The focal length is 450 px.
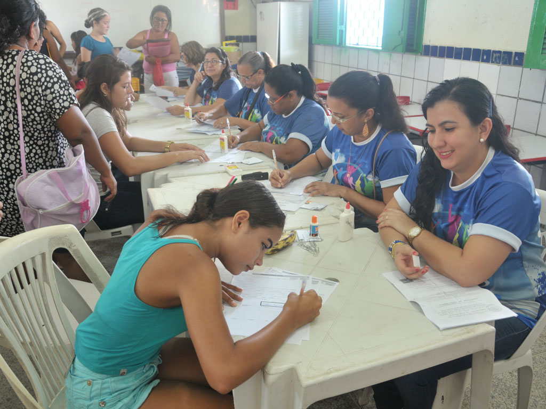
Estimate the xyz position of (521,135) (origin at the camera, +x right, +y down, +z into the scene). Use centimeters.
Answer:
(183, -51, 329)

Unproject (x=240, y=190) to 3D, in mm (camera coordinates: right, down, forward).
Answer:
(-94, -40, 1300)

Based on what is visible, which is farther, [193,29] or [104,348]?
[193,29]

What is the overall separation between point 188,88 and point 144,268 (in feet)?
13.3

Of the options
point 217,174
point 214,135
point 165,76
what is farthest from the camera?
point 165,76

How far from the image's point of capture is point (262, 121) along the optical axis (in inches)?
133

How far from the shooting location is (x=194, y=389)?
1323 millimetres

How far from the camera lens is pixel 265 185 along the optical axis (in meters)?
2.36

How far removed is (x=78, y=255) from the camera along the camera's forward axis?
60.4 inches

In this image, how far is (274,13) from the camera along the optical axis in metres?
6.04

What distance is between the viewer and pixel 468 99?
1463 mm

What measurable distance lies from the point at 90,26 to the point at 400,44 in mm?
3937

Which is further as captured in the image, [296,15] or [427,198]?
[296,15]

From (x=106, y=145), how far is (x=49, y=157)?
62 centimetres

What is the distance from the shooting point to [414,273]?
4.64ft

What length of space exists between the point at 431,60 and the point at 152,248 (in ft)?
12.2

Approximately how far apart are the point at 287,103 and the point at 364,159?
0.91m

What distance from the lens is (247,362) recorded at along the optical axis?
41.1 inches

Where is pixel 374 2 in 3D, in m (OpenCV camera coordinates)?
(1.10, -2.19, 4.86)

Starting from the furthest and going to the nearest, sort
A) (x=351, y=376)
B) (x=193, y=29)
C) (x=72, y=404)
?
1. (x=193, y=29)
2. (x=72, y=404)
3. (x=351, y=376)

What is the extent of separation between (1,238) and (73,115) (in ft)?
2.13

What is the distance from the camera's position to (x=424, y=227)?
1.70 meters
